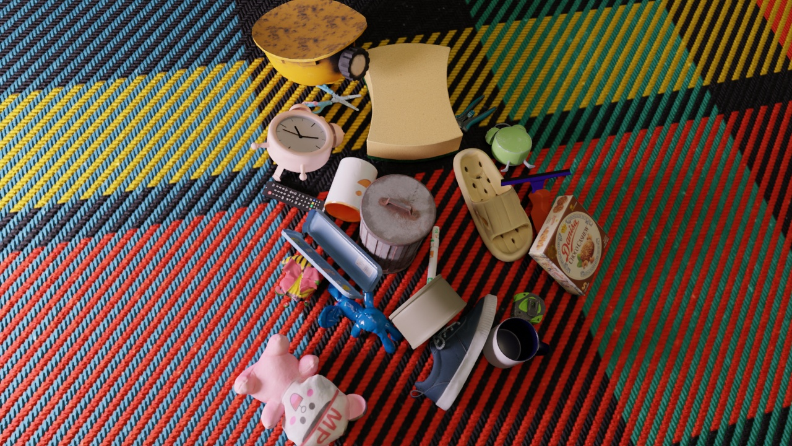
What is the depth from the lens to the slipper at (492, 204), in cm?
116.3
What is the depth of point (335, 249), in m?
1.012
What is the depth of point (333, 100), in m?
1.238
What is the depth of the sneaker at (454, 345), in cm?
104.3
